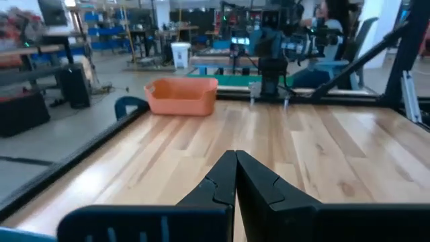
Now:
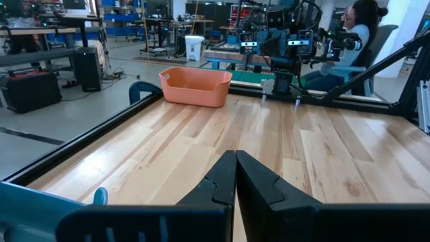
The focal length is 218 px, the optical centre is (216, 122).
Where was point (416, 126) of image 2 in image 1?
[404, 116]
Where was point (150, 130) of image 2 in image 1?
[139, 145]
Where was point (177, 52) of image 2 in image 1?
[165, 60]
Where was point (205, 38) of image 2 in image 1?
[192, 45]
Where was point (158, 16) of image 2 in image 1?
[143, 27]
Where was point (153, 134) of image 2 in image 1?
[141, 150]
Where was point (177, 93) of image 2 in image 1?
[164, 104]
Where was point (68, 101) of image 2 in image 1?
[57, 120]
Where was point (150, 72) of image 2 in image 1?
[138, 83]
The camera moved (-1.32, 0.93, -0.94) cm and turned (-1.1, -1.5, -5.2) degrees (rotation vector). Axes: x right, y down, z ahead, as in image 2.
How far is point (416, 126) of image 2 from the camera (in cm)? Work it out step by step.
Match in image 1: (404, 116)
Lens distortion: small
Corrected for the turn = (404, 116) rotated by (1.1, 1.5, 5.2) degrees = (414, 129)
Shift in y = 129 - 126 = 3 px, too small to triangulate
Depth by eye: about 59.1 cm
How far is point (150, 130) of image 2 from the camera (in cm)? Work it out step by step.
Match in image 1: (139, 145)
Lens distortion: small
Corrected for the turn = (139, 145) rotated by (1.1, 1.5, 5.2) degrees = (144, 134)
Shift in x = 144 - 150 = -6 px, too small to triangulate
Depth by eye: about 48.9 cm
